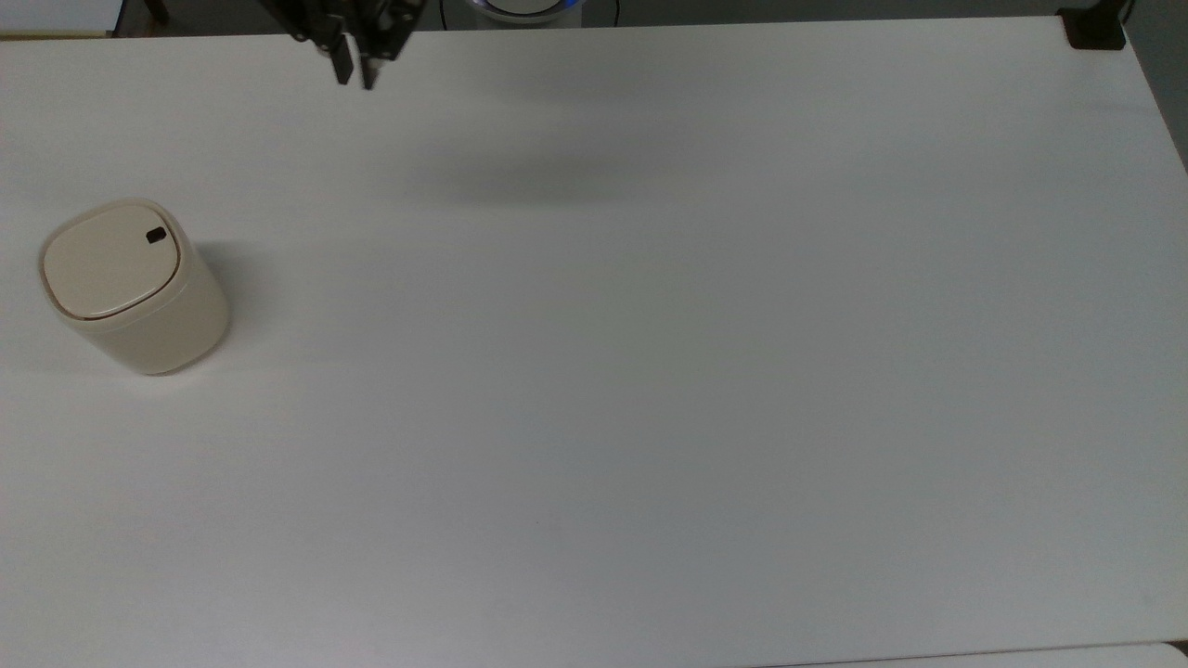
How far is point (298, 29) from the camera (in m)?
0.630
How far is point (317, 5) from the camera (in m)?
0.597
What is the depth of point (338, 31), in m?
0.648
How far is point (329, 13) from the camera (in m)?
0.610
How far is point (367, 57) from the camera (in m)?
0.641
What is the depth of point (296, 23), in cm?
62.6
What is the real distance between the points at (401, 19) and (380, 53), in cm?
4.5
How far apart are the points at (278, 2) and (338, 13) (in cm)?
4.7
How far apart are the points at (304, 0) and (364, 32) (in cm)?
4.6
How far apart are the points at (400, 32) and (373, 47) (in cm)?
3.9
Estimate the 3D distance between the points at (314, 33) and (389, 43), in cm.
6.1
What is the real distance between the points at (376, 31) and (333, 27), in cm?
3.4
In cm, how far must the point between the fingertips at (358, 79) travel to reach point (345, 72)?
1.1
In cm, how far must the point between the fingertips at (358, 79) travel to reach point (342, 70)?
1.5
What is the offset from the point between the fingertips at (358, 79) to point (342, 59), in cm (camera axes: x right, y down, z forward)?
-0.8, -1.1, -1.6
